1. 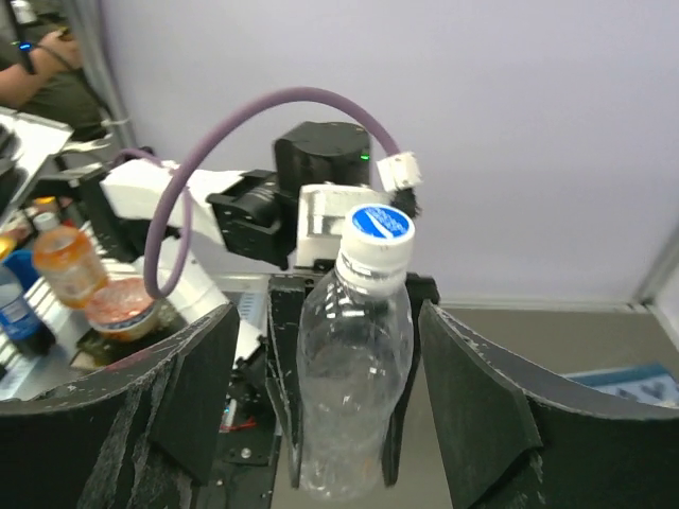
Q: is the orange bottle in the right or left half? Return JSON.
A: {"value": "left"}
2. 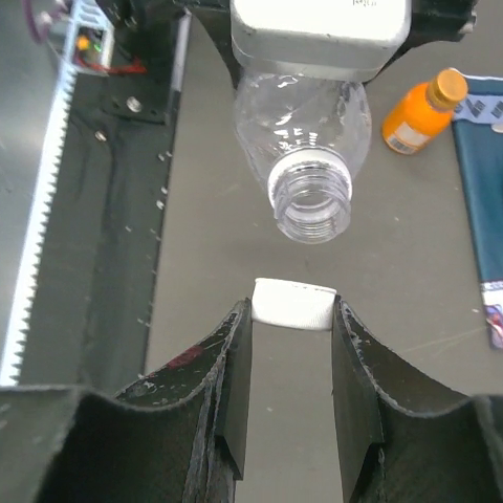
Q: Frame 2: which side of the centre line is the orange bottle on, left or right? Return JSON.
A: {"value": "right"}
